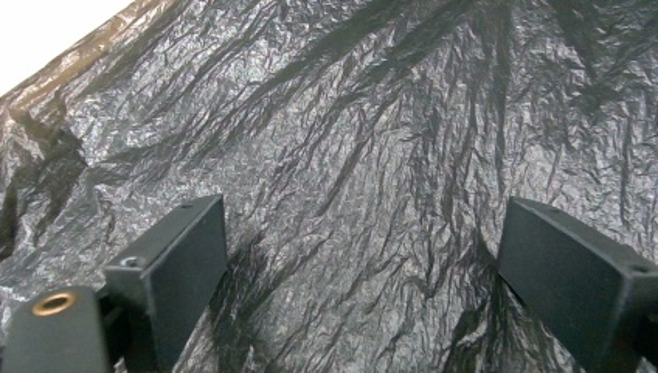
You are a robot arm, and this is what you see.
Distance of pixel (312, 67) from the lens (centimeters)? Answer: 14.0 cm
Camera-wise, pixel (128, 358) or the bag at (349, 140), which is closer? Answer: Pixel (128, 358)
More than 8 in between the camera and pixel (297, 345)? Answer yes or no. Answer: No
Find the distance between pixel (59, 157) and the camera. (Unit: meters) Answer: 0.102 m
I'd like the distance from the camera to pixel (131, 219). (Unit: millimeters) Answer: 93 mm
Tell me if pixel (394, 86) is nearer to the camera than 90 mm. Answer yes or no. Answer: No
